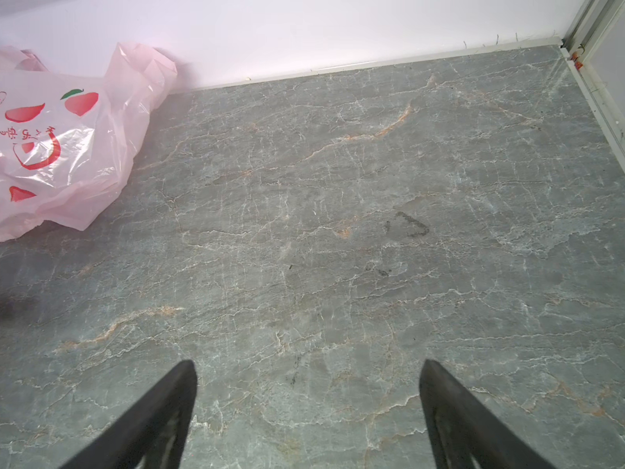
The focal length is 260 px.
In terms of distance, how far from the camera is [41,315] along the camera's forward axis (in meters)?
0.35

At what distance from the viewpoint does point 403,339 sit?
26.6 centimetres

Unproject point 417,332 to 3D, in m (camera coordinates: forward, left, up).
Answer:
(0.268, -0.104, -0.090)

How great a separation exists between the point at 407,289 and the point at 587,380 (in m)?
0.15

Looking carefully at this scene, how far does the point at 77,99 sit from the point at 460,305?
61.3 centimetres

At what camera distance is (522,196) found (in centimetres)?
30.9

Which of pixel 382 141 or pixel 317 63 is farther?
pixel 317 63

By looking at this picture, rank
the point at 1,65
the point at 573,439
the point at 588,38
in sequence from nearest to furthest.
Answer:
the point at 573,439, the point at 588,38, the point at 1,65

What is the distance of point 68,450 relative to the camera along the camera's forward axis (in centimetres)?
27.5

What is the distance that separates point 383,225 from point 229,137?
29.9cm

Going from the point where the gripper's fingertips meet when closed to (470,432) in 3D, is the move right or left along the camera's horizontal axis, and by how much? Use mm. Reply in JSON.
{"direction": "right", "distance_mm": 43}

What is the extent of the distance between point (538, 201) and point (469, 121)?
0.13 m

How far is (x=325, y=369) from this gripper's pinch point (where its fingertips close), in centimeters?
18.7

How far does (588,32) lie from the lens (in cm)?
39.2

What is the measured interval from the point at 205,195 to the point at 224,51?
267 millimetres

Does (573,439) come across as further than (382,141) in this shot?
No

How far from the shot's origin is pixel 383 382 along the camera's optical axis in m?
0.25

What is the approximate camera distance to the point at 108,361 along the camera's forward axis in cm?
30.8

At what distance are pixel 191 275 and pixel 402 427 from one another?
0.920 ft

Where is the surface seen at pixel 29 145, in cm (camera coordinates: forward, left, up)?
(37.4, 42.3, 12.4)

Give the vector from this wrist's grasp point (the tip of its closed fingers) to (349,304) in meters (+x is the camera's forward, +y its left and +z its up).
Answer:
(0.193, -0.042, -0.022)

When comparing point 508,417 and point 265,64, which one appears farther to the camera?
point 265,64

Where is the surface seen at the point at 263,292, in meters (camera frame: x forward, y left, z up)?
(0.311, 0.059, -0.063)

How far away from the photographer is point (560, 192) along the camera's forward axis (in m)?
0.30

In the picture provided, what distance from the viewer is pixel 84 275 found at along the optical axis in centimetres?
37.0

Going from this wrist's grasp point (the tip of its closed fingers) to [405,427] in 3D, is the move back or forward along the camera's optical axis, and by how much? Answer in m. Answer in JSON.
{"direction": "forward", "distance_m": 0.141}

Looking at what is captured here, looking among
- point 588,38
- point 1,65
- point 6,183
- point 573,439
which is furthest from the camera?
point 1,65
